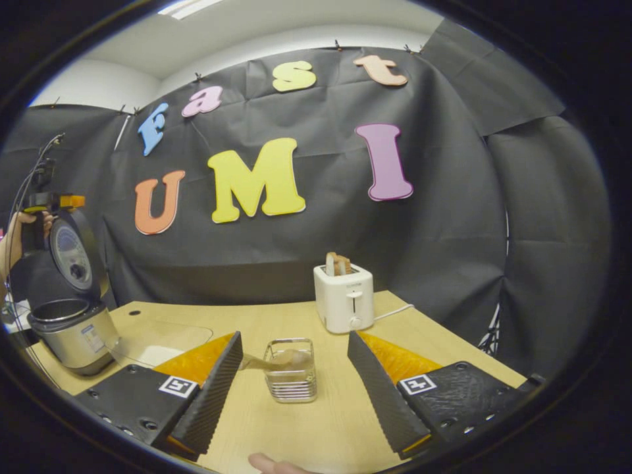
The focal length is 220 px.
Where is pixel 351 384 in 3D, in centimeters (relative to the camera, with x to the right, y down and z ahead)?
(6.9, 27.3, 27.8)

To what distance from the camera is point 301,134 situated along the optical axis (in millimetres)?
692

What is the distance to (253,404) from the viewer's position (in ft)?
0.738

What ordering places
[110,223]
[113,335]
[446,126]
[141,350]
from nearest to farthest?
1. [113,335]
2. [141,350]
3. [446,126]
4. [110,223]

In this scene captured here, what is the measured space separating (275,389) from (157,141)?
48.40 inches

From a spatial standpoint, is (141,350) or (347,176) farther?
(347,176)

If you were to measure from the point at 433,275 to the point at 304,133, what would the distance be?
0.710 metres

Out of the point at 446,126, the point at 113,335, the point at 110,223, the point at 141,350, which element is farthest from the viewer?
the point at 110,223

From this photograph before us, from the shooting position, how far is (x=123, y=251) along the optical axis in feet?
2.423

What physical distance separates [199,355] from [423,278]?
2.452 feet

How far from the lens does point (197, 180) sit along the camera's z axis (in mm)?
753

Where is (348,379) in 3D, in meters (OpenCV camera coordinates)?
(0.066, 0.272, 0.293)

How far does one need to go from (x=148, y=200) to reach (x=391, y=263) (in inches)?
41.26

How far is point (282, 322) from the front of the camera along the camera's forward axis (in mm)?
577

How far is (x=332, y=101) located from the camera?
670mm

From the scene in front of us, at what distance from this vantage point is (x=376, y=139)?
648 mm

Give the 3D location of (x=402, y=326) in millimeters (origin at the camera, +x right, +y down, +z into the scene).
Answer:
(228, 249, 477)

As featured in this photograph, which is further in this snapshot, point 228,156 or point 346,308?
point 228,156

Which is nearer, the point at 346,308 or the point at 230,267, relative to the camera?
the point at 346,308

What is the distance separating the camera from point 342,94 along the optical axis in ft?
2.174

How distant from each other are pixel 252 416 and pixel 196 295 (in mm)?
677

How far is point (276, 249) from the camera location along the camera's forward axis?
713 millimetres

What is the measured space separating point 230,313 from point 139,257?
54.4cm
